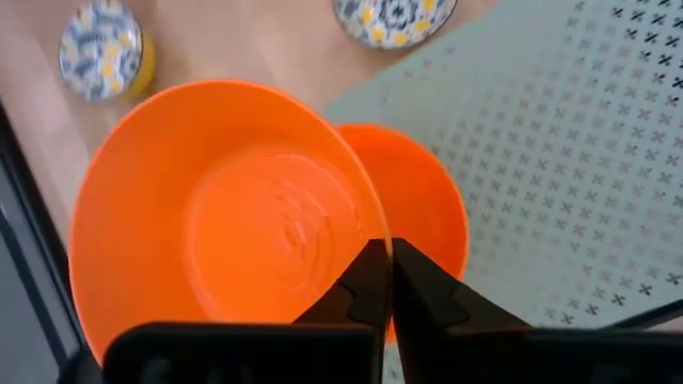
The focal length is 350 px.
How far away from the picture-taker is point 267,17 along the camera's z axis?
0.418 metres

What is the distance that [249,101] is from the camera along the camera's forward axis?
119 mm

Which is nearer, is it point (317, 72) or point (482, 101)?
point (482, 101)

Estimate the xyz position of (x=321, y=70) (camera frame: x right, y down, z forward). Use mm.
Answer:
(-27, -147, 405)

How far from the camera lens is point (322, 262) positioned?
0.136 metres

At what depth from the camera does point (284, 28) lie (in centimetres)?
41.3

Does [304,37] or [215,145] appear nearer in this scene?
[215,145]

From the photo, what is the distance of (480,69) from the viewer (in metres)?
0.368

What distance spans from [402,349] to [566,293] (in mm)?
357

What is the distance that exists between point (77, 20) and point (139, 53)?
0.305ft

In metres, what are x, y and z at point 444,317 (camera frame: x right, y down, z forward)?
(0.018, 0.021, 0.061)

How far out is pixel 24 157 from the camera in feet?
1.615

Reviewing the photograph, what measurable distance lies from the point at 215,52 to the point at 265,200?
14.41 inches

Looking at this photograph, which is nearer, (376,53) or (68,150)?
(376,53)

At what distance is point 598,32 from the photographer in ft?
1.136

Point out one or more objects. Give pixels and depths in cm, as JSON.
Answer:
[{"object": "orange mini bowl", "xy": [229, 208], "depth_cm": 14.7}]

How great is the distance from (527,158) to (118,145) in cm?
36.2

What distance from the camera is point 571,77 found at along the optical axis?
35.1 centimetres
